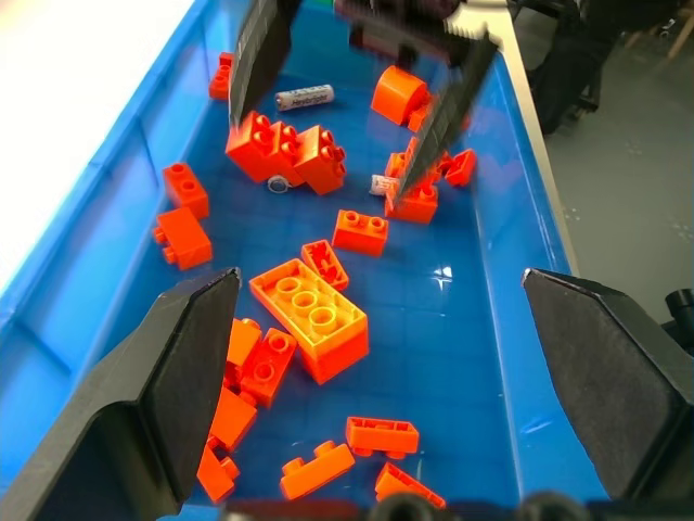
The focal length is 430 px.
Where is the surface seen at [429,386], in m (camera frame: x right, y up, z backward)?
(0.043, -0.065, -0.225)

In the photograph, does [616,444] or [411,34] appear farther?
[411,34]

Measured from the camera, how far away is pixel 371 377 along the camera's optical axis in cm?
22.2

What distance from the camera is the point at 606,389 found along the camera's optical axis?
7.2 cm

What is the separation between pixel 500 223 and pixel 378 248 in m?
0.076

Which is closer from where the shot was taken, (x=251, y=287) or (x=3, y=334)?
(x=3, y=334)

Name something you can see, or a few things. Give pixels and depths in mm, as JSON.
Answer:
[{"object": "fat orange cylinder", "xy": [400, 91], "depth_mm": 336}]

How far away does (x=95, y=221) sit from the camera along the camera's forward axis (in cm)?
19.4

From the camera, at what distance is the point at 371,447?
0.609ft

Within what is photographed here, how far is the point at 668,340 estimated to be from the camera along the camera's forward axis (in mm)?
65

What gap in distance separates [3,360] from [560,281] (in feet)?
0.575

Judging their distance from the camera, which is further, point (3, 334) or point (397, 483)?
point (397, 483)

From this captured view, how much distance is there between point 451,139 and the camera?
16.4 cm

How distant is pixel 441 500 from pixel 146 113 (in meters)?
0.243

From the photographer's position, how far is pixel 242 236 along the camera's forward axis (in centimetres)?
25.8

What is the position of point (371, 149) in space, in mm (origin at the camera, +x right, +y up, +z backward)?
(19, 87, -328)

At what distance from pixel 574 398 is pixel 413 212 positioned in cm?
20.9

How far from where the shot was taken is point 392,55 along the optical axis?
20.4 cm
